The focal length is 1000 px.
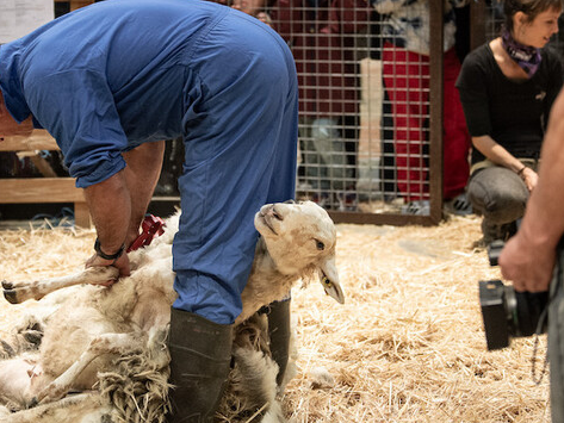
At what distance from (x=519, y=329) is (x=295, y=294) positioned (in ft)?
9.51

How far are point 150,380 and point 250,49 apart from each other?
3.73 feet

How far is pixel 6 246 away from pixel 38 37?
118 inches

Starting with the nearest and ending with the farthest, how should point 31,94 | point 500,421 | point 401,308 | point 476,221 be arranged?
point 31,94 < point 500,421 < point 401,308 < point 476,221

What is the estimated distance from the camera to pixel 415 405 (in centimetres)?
389

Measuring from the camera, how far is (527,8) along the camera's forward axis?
17.7 feet

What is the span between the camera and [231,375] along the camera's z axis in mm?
3540

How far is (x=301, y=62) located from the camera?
6.51 metres

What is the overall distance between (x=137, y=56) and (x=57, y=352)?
1105mm

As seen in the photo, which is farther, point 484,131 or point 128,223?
point 484,131

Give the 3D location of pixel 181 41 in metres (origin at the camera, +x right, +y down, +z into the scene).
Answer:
(-0.32, -0.55, 3.22)

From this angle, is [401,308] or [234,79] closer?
[234,79]

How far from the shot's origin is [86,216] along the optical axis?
6329mm

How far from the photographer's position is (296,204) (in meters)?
3.29

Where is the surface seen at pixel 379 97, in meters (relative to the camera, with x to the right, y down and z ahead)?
(0.64, -0.75, 6.61)

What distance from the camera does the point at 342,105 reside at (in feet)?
21.5

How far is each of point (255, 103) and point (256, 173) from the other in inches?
9.0

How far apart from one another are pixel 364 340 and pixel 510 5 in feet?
6.95

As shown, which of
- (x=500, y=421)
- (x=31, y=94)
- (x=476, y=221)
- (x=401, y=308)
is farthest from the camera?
(x=476, y=221)

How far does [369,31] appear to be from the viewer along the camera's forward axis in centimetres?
638

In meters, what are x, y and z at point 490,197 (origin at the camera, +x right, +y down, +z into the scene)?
(1.13, -0.08, 5.55)

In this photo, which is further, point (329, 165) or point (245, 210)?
point (329, 165)

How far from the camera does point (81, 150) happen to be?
9.96 ft
